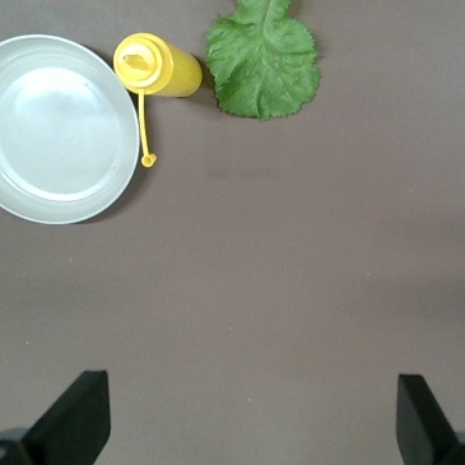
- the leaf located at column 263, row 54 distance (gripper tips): 41.0 cm
